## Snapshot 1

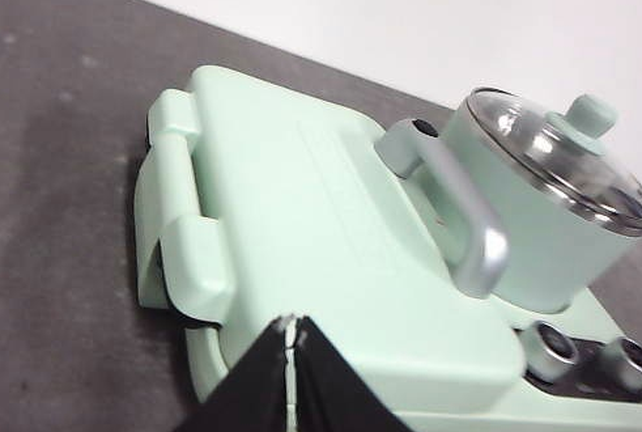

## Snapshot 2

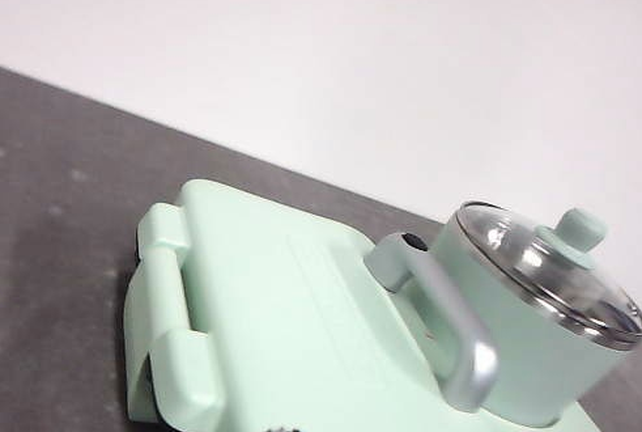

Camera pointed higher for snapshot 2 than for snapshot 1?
Yes
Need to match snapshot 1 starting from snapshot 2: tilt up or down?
Down
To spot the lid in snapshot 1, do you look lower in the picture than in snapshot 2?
No
